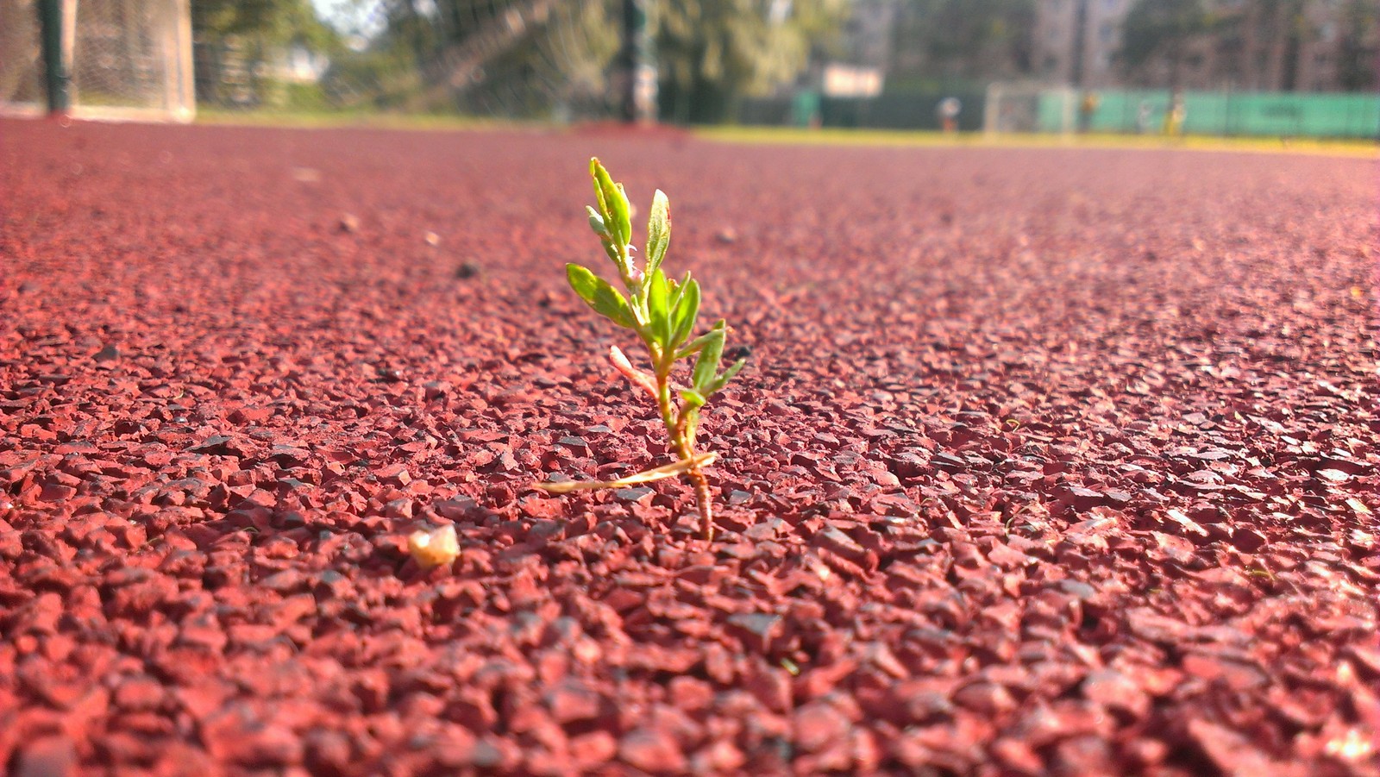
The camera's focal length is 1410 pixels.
If I'm looking through this camera, how far away is the green leaf at pixel (611, 203)?

17 cm

Does the gap between the lens and the small plant exceed 40 cm? Answer yes or no.

no

Between the plant stem and point (400, 630), which is at greater depth?

the plant stem

Work out which of point (307, 661) and point (671, 306) is closer to the camera.

point (307, 661)

What's the distance to point (126, 605) from the camera position?

16 cm

